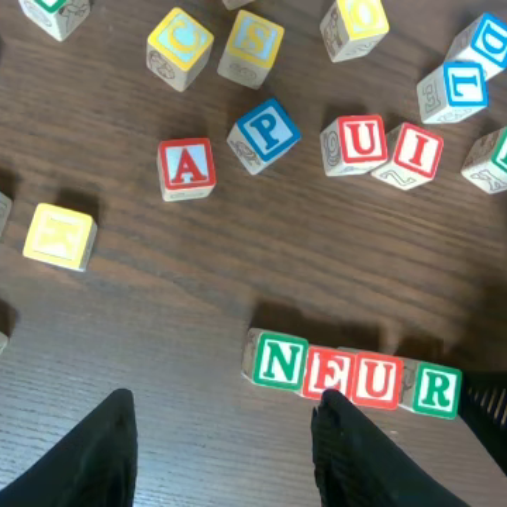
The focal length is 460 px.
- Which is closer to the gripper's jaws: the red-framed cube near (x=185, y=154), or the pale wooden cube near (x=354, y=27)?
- the red-framed cube
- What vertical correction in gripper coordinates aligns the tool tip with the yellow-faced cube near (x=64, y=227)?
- down: 2.3 centimetres
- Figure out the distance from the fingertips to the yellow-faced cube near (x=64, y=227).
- roughly 17.9 centimetres
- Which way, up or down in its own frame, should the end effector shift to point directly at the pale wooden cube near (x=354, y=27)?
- up
